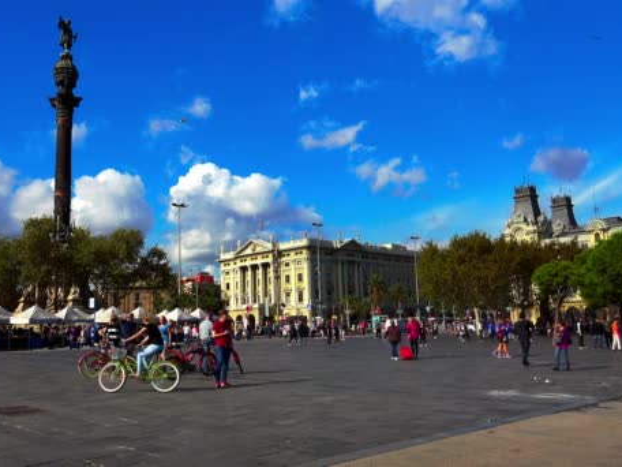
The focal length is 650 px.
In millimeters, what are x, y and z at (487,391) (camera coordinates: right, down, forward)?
(3591, 3208, 13393)

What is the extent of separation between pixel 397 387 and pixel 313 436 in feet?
20.9

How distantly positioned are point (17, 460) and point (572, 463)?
601cm

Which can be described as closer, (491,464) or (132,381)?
(491,464)

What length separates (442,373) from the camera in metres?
18.2

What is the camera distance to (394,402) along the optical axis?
1191 centimetres

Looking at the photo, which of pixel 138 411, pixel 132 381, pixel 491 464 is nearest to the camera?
pixel 491 464

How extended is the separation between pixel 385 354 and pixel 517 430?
21.4 meters

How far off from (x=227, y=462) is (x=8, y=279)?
66.2 meters

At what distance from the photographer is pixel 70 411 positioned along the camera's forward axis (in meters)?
11.1

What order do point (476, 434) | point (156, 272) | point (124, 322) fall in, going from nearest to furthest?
point (476, 434)
point (124, 322)
point (156, 272)

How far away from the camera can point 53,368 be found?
2313 cm

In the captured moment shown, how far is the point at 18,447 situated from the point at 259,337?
62.0 meters

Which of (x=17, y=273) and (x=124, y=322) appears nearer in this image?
(x=124, y=322)

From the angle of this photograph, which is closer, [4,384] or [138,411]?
[138,411]

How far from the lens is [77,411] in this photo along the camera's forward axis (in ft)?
36.3

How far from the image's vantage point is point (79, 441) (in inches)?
328

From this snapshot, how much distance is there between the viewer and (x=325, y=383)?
1571cm

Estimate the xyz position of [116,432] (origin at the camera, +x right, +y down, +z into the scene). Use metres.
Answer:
(-2.71, 2.77, 9.01)

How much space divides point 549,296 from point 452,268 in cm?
1160

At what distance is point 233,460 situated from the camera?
723 centimetres

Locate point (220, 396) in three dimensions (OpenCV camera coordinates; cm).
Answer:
(-184, 330, 1316)

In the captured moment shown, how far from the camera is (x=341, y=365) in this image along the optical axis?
22.3 m
